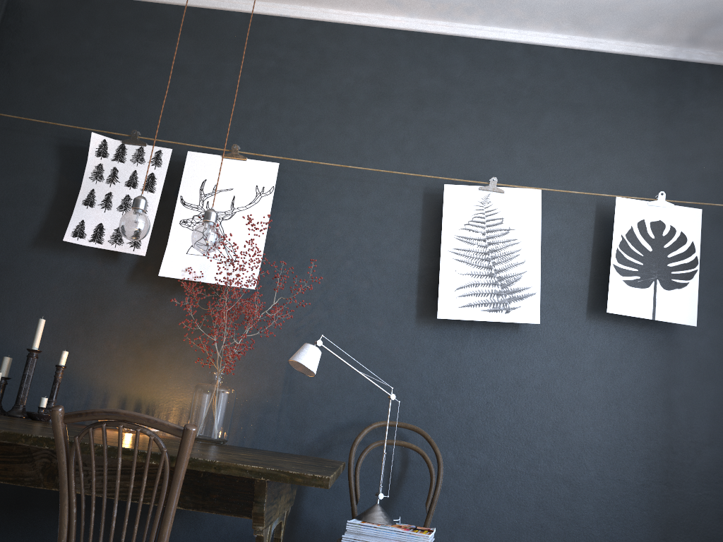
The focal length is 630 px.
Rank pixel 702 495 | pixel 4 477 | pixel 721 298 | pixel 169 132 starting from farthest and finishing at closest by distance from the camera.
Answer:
pixel 169 132 > pixel 721 298 > pixel 702 495 > pixel 4 477

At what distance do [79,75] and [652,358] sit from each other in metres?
3.19

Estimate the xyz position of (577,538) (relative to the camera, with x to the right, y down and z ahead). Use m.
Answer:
(0.93, 1.11, 2.70)

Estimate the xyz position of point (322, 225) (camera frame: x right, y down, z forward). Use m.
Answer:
(-0.19, -0.27, 3.07)

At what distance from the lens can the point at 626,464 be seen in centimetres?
278

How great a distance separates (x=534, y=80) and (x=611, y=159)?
0.58m

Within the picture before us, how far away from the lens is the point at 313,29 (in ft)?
10.9

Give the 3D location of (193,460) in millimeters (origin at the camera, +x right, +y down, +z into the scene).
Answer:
(-429, 457, 1594)

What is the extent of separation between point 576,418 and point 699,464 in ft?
1.84

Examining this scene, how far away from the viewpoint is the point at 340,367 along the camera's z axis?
2895mm

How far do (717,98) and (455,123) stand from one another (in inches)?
53.4

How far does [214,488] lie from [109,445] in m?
0.35

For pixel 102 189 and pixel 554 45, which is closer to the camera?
pixel 102 189

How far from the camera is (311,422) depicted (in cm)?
284

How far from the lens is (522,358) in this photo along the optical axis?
9.51ft

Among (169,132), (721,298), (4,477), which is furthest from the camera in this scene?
(169,132)

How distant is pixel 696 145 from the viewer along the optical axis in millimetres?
3148

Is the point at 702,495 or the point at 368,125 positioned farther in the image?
the point at 368,125

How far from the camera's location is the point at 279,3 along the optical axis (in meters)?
3.34

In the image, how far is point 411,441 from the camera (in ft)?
9.22

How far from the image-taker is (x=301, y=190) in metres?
3.11

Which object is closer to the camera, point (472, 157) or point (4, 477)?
point (4, 477)

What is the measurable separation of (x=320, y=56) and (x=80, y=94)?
1264mm
